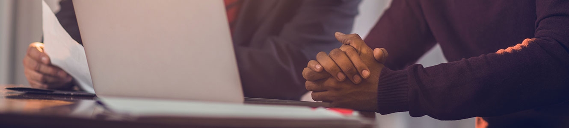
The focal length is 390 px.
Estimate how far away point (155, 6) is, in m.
0.724
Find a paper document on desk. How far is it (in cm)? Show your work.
Location: (215, 109)
Endpoints: (99, 97), (357, 115)
Size in the image = sqrt((357 - 99)^2 + (115 - 97)^2) = 259 px
Physical size ≈ 33.0 cm
Distance from the camera = focal length * physical size / size in the image = 390 * 33.0 / 259 = 49.7 cm
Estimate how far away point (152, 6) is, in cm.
72.6
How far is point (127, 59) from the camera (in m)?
0.745
